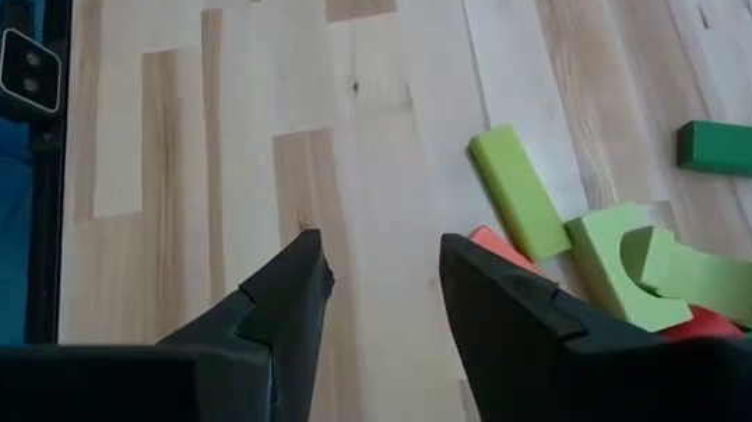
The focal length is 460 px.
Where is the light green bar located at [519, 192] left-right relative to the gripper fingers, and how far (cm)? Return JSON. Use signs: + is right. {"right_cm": 8.5}
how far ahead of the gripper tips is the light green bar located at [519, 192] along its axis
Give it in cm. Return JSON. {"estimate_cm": 13.0}
